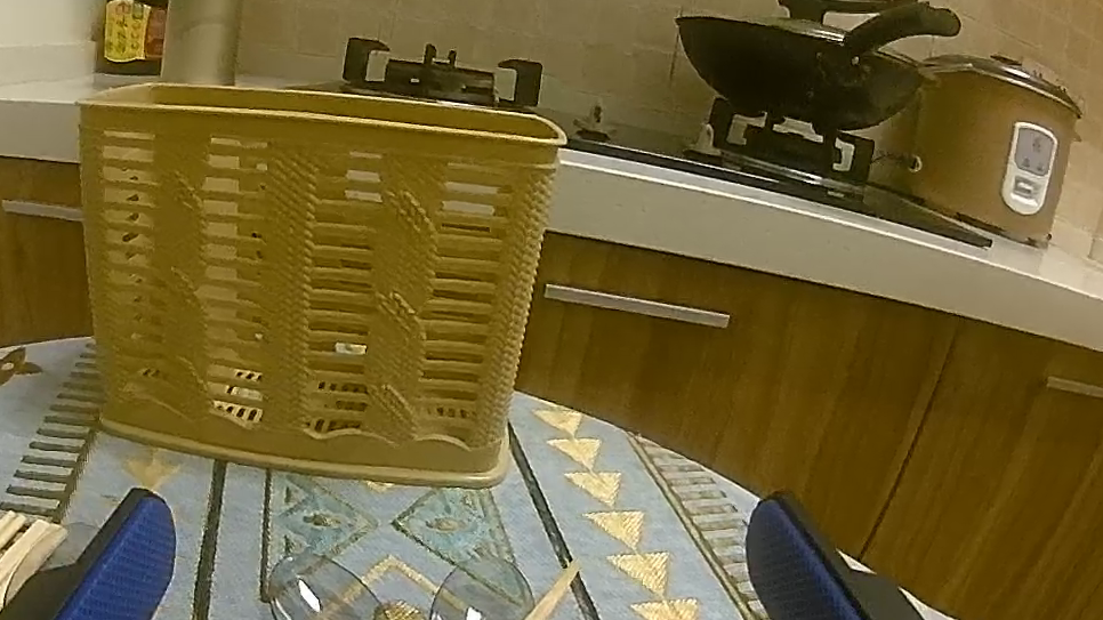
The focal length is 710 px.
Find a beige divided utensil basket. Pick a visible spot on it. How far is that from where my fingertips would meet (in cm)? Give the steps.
Where the fingertips would meet: at (469, 505), depth ~ 12.9 cm
Beige divided utensil basket: at (312, 275), depth ~ 25.2 cm
Ahead = object depth - fingertip depth = 25.2 - 12.9 = 12.3 cm
Right of the fingertips ~ -5.6 cm
Down from the fingertips ~ -4.9 cm
Straight-line distance = sqrt(ahead**2 + right**2 + down**2) = sqrt(12.3**2 + (-5.6)**2 + (-4.9)**2) = 14.4 cm
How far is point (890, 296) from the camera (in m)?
0.484
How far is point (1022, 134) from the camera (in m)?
0.705
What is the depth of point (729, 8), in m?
0.951
